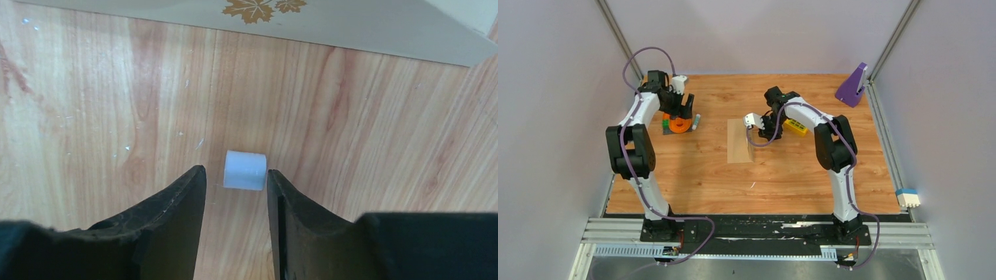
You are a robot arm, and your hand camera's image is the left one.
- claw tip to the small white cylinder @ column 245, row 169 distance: 0.3in
